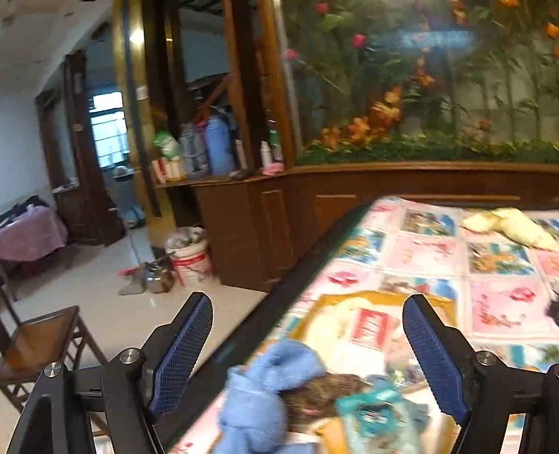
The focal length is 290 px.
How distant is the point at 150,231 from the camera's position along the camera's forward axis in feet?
7.657

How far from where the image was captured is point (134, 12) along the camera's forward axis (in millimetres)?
1611

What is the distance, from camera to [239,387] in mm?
217

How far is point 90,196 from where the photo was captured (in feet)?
10.136

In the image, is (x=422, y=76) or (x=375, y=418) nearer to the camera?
(x=375, y=418)

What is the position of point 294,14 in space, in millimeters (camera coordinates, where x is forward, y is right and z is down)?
(1321, 53, -1171)

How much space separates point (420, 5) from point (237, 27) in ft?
3.407

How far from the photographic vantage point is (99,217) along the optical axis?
3213 mm

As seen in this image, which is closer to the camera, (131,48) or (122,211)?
(131,48)

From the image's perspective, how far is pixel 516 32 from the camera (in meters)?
0.820

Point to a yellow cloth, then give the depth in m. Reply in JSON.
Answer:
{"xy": [507, 225], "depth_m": 0.471}

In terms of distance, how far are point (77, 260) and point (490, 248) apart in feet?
12.570

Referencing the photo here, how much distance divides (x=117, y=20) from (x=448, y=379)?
278.7cm

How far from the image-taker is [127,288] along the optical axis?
2.151 meters

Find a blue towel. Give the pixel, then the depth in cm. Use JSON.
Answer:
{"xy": [263, 409], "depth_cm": 19.8}

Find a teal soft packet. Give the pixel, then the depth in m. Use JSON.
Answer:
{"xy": [380, 428], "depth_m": 0.175}

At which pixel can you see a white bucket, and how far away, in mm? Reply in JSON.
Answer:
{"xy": [189, 256], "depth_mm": 1911}

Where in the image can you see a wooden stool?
[44, 342]

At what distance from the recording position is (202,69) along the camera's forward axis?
375.3 centimetres

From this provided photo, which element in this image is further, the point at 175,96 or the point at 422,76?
the point at 175,96

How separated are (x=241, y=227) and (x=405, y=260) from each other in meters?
1.314

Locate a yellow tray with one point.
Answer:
[325, 301]

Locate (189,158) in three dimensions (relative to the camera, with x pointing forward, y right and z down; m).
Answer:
(1.799, -0.584, -0.436)
